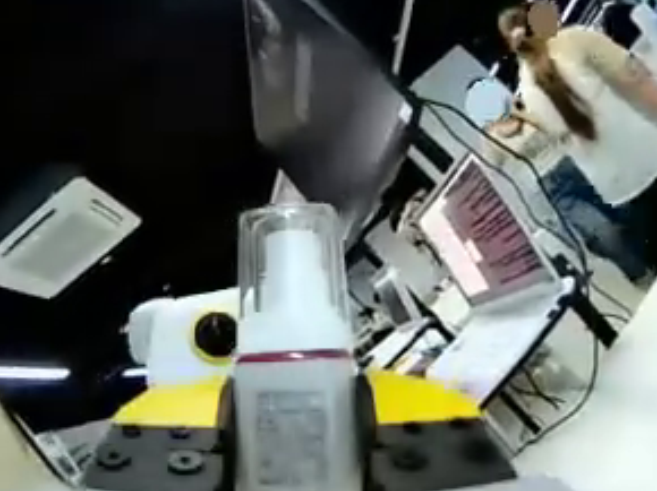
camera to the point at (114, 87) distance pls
7.1 ft
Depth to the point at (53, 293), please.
9.9 ft
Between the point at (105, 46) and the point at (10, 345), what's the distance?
9.3 ft
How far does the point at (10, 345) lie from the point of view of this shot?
10.9 ft
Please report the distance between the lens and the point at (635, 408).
1.4 ft
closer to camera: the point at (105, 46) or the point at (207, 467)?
The point at (207, 467)
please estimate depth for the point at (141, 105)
7.9 ft
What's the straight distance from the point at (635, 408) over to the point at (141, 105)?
8.5 ft
